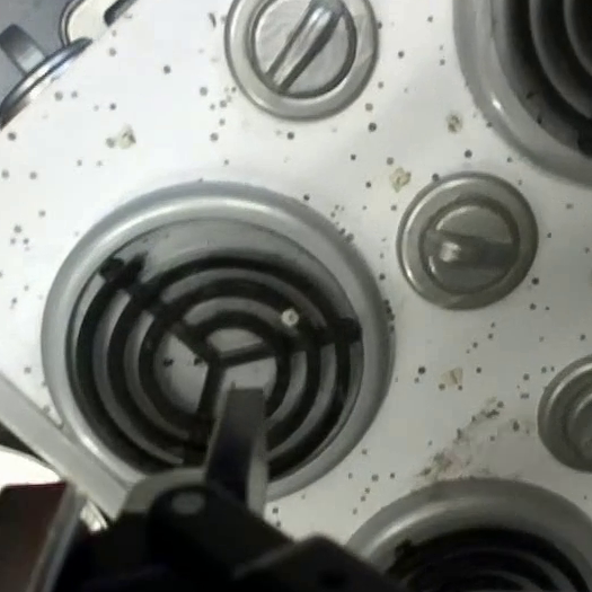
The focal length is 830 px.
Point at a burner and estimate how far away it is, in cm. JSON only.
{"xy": [214, 292], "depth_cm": 30.7}
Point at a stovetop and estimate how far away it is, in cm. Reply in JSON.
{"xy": [144, 125], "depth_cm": 29.7}
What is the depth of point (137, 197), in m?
0.30
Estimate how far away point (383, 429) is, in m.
0.34
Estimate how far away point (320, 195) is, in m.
0.31
